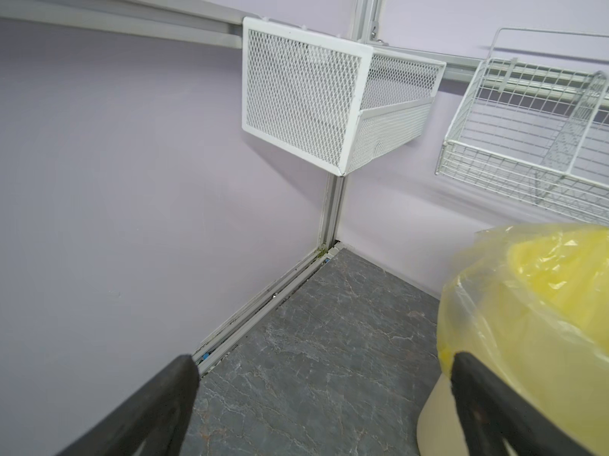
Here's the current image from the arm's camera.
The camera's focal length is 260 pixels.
Check if the spot at pixel (205, 38) is closer to camera than the yellow liner at pixel (561, 315).
No.

Of the spot at pixel (555, 436) and the spot at pixel (477, 59), which one is farther from the camera?
spot at pixel (477, 59)

At what distance from the camera does the spot at pixel (566, 24) appear? Measure in cm. A rough figure will do. Leave out the unit.
31

How far off is the spot at pixel (418, 422) from whoever took this picture? Measure in cm. A rough figure will do. Leave out the unit.
32

Relative to the camera, is the spot at pixel (201, 396) nearer than the spot at pixel (381, 178)?
Yes.

